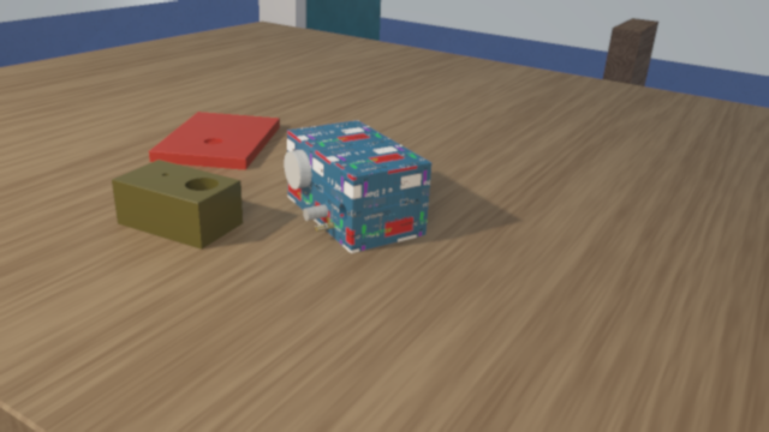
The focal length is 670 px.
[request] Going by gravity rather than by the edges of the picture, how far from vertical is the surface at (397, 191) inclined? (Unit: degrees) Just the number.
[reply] 0
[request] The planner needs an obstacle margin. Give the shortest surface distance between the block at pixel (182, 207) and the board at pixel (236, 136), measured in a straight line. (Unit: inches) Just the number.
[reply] 3.5
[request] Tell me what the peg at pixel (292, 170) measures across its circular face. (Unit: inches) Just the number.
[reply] 1.3
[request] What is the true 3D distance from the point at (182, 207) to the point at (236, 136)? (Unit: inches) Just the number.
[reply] 9.1
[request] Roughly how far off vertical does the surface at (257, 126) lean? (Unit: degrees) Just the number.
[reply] 90
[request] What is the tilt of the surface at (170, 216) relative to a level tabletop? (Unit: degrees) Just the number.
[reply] 90
